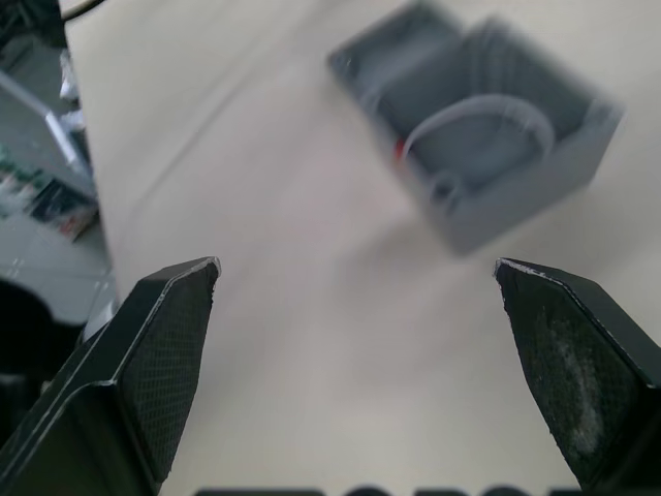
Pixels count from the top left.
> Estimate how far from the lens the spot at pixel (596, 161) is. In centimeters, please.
16.2
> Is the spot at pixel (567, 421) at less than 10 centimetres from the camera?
Yes
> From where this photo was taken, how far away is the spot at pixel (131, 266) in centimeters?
25.1
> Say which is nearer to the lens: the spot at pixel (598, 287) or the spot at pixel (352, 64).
spot at pixel (598, 287)
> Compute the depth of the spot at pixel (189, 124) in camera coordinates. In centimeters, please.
29.0
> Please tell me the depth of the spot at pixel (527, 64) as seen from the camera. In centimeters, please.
16.8
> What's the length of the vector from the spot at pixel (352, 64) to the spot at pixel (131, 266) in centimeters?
18.4
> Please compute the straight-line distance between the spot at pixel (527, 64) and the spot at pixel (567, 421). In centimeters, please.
14.9
